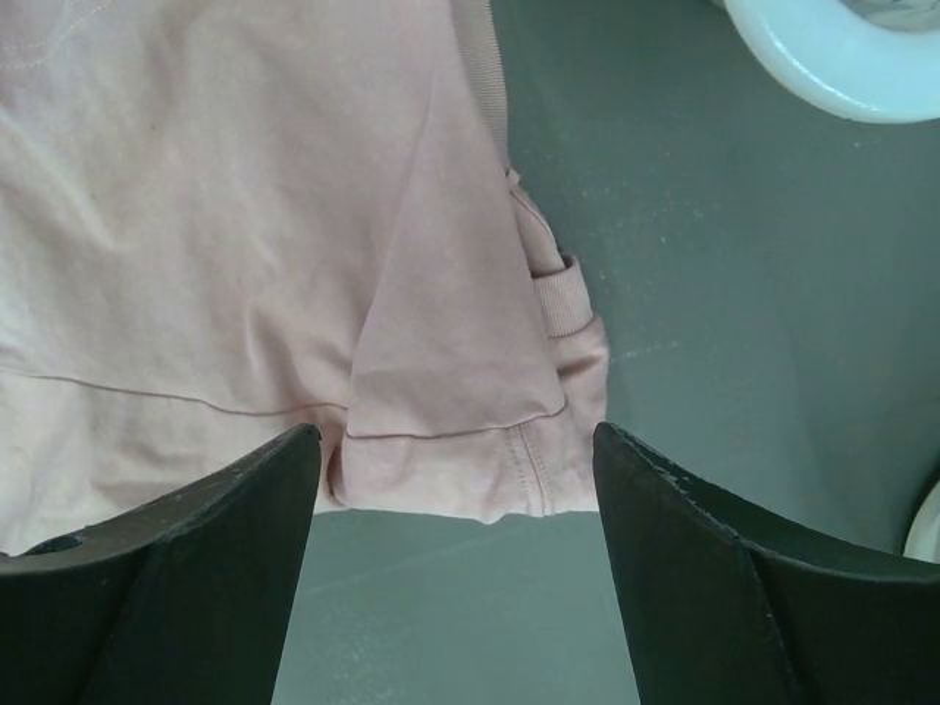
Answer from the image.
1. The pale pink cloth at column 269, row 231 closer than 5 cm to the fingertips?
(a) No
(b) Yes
a
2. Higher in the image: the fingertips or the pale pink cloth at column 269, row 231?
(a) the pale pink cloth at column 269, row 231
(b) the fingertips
a
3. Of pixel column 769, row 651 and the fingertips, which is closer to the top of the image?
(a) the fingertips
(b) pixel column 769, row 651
a
